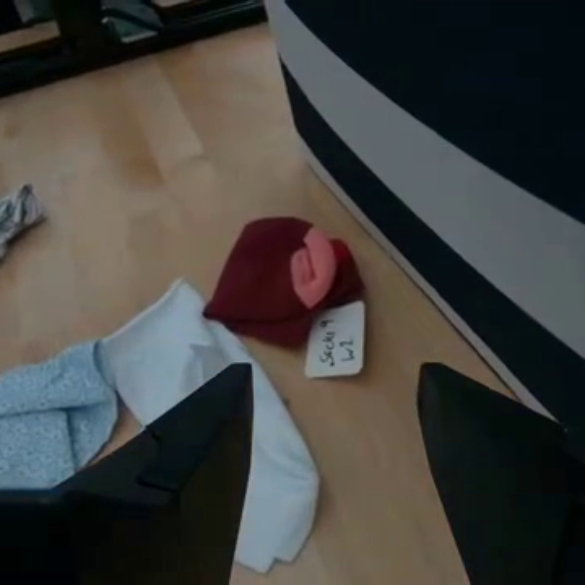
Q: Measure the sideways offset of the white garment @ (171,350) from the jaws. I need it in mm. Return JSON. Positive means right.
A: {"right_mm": -83}
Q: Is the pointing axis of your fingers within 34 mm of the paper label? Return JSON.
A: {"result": false}
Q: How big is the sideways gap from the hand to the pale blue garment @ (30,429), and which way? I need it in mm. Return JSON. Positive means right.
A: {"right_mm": -154}
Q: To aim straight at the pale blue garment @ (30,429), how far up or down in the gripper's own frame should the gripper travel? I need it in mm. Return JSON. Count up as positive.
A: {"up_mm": -118}
